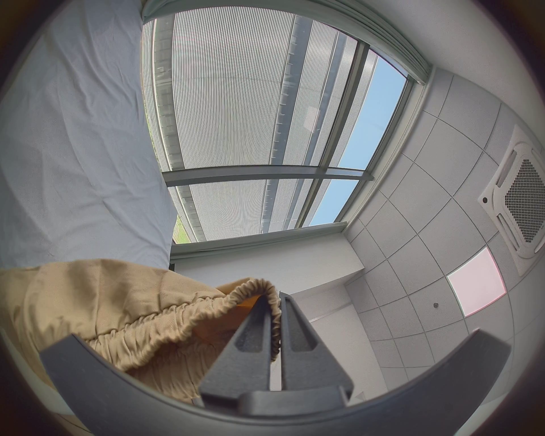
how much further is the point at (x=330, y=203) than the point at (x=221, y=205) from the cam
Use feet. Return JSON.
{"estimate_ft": 2.2}

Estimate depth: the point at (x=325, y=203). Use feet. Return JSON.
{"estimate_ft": 7.2}

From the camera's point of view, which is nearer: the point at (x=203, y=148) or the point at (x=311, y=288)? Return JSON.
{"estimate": "point at (x=203, y=148)"}

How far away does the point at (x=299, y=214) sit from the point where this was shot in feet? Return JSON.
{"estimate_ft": 7.1}

